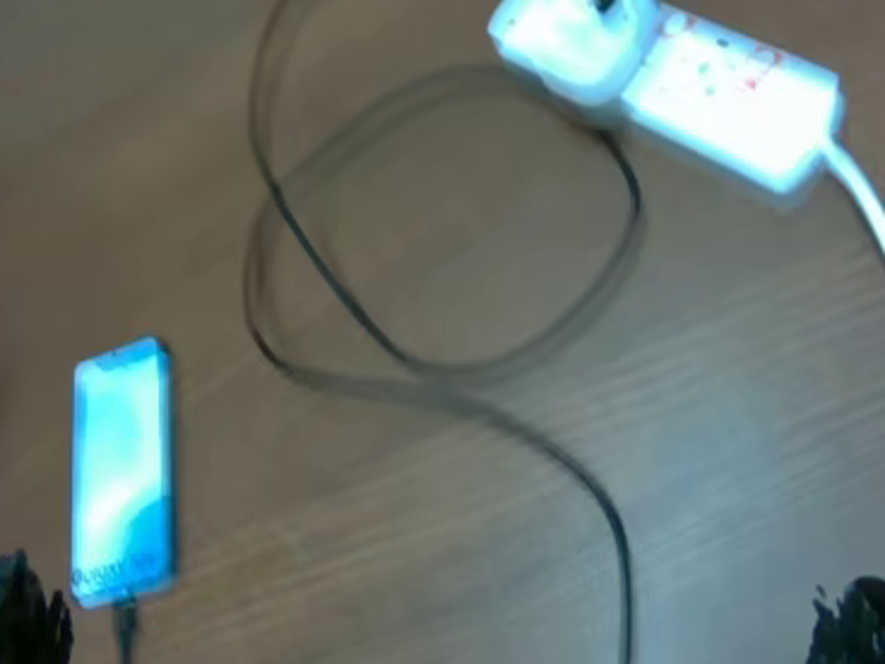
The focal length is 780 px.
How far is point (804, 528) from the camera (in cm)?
34.8
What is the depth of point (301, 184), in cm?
52.9
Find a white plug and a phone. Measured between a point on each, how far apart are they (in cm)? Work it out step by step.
White plug: pixel (640, 63), depth: about 42.5 cm
Phone: pixel (121, 439), depth: about 50.1 cm
Difference across the image: about 38.3 cm
Depth difference = 50.1 - 42.5 = 7.6 cm
Distance = sqrt(difference across the image^2 + depth difference^2) = sqrt(38.3^2 + 7.6^2) = 39.0 cm
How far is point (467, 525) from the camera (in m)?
0.406
